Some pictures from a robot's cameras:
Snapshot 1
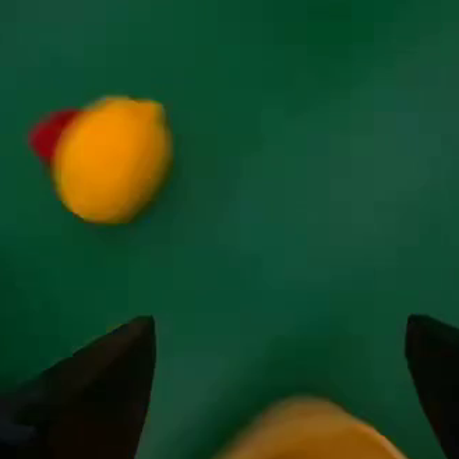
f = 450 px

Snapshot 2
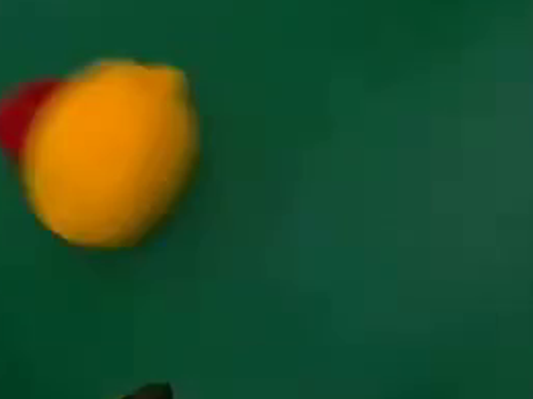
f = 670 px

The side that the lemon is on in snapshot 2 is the left.
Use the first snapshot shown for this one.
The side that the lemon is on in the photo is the left.
